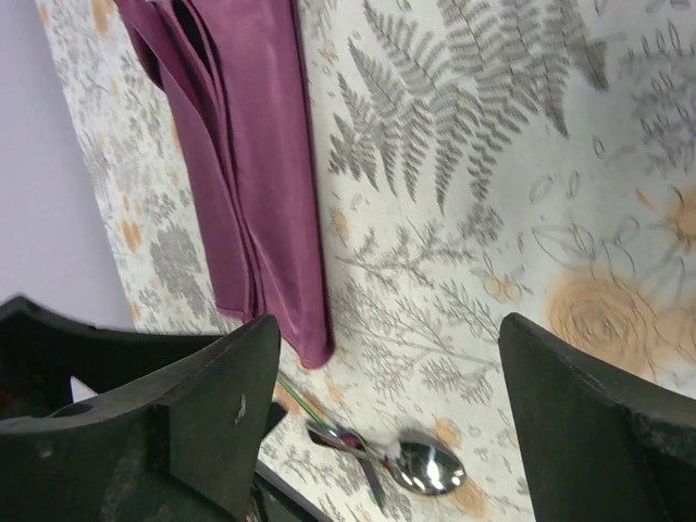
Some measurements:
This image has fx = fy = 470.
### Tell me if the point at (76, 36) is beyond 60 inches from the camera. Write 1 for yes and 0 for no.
0

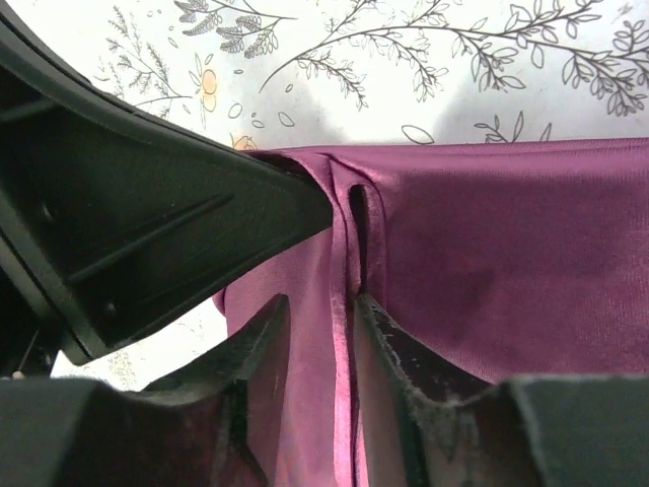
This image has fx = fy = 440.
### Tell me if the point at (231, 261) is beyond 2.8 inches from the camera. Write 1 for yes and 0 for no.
1

